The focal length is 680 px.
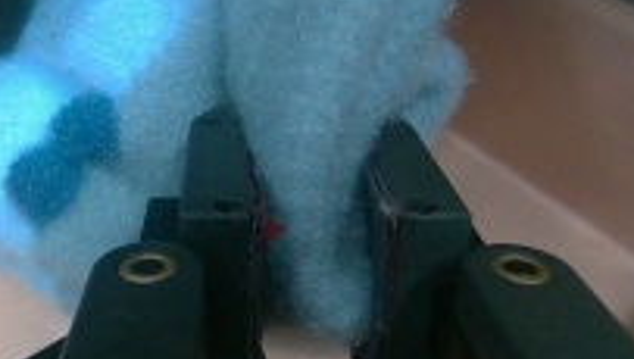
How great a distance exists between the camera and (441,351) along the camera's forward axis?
0.08 m

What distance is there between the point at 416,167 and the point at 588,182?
8.3cm

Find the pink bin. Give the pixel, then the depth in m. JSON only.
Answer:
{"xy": [601, 142], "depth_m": 0.137}

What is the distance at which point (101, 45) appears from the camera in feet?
0.32

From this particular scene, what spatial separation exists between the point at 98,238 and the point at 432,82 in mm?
56

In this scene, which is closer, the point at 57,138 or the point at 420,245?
the point at 420,245

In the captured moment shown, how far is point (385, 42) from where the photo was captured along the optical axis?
0.289ft

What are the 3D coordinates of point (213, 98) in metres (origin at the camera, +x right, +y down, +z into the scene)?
(-0.015, -0.012, 0.098)

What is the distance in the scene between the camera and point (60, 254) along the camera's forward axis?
101 mm

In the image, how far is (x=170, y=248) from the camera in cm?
7.1

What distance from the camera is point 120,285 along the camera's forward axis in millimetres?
65

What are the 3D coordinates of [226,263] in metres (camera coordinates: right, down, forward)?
(-0.010, 0.009, 0.074)

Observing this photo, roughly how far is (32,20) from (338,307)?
2.71 inches

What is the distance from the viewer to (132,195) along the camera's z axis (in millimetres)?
99

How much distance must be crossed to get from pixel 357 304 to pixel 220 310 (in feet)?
0.06

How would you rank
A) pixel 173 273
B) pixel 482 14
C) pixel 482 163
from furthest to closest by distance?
pixel 482 163 → pixel 482 14 → pixel 173 273

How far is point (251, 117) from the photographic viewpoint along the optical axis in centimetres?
9.0

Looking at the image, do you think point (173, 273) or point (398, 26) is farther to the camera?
point (398, 26)

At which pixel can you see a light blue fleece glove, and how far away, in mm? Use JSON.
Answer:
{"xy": [117, 79], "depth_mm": 101}
